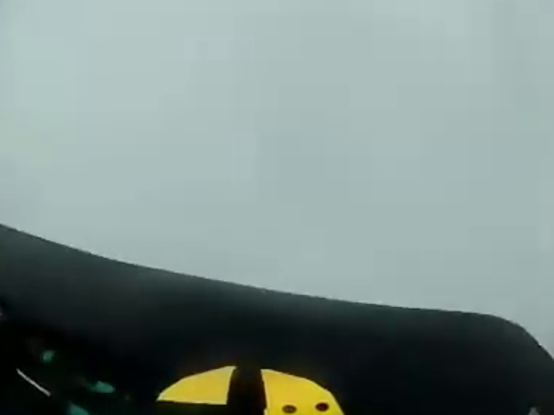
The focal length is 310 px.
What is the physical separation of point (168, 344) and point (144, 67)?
14.95 inches

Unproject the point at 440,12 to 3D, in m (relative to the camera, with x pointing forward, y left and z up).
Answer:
(0.302, -0.212, 0.249)

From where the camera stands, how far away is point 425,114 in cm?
32.7

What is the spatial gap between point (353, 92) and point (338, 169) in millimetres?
94

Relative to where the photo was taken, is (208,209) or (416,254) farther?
(208,209)

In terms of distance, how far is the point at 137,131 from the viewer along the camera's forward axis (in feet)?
1.345

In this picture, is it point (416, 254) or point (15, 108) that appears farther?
point (15, 108)

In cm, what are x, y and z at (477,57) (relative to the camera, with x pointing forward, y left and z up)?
(29.9, -25.3, 18.9)

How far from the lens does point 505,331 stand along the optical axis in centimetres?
27.1

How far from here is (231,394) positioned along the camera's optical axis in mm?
81

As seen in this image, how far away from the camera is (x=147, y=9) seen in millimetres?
385

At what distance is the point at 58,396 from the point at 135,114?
0.387 m

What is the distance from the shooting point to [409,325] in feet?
0.957

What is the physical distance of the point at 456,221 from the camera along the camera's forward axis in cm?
33.2

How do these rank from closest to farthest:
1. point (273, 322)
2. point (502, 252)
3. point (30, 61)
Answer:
point (273, 322), point (502, 252), point (30, 61)

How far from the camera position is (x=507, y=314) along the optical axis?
0.323 meters

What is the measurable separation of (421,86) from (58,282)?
0.479 m

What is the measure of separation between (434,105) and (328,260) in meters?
0.227

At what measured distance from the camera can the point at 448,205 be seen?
33.3 cm

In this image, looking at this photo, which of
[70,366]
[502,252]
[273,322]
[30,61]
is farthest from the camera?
[30,61]

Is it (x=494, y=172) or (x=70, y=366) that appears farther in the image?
(x=494, y=172)

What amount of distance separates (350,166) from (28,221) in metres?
0.608

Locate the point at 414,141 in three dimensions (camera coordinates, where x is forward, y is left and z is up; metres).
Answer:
(0.334, -0.159, 0.077)
